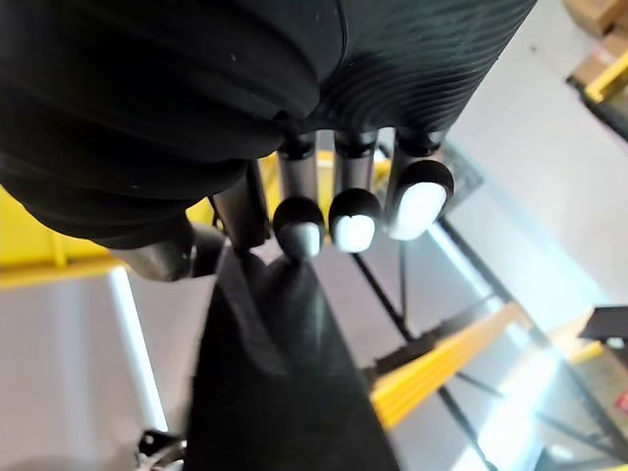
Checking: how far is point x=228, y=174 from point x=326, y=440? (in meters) Roughly 0.064 m.
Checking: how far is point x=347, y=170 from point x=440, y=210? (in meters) Roughly 0.038 m.
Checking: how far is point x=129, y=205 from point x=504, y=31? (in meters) Roughly 0.090 m.
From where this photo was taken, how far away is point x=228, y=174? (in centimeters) Roughly 7.1 cm.
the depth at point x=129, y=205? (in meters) Roughly 0.067 m.
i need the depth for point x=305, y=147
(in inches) Roughly 4.2 in.
